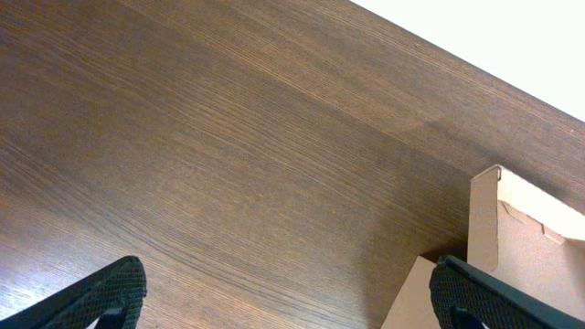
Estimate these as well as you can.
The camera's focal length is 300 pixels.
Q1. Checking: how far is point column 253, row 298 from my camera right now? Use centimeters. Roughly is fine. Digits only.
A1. 38

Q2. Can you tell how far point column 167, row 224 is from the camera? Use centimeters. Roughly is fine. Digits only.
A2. 37

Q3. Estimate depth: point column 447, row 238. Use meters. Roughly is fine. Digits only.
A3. 0.41

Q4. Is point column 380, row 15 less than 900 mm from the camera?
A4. Yes

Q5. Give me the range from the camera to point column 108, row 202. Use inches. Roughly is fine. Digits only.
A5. 15

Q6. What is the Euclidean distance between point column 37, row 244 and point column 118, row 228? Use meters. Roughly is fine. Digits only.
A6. 0.10

